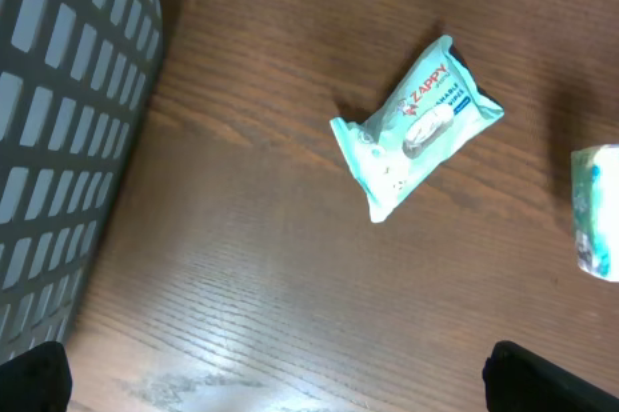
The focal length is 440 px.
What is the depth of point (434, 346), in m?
0.341
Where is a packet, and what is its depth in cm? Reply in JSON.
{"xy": [439, 111], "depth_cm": 29.7}
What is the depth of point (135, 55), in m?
0.276
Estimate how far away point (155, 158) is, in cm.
35.3
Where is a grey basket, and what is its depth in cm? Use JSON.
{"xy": [0, 62], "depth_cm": 15.7}
